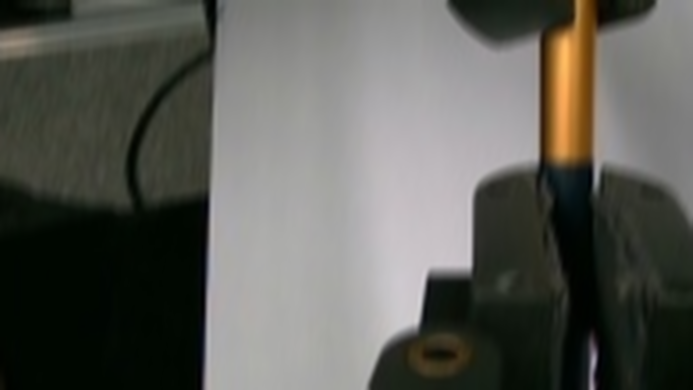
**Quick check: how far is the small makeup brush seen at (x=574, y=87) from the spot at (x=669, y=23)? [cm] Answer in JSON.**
{"answer_cm": 20.0}

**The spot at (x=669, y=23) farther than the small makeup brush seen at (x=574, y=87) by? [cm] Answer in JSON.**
{"answer_cm": 17.2}

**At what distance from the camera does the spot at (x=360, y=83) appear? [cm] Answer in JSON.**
{"answer_cm": 27.0}

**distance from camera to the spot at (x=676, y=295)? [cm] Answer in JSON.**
{"answer_cm": 6.6}

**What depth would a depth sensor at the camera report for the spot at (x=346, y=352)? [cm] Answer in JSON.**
{"answer_cm": 21.9}

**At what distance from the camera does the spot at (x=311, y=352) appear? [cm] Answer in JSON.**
{"answer_cm": 22.2}

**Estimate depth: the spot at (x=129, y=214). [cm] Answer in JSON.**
{"answer_cm": 41.1}

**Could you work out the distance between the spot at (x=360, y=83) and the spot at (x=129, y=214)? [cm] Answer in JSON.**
{"answer_cm": 18.5}

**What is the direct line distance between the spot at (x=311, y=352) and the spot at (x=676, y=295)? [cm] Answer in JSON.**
{"answer_cm": 16.4}

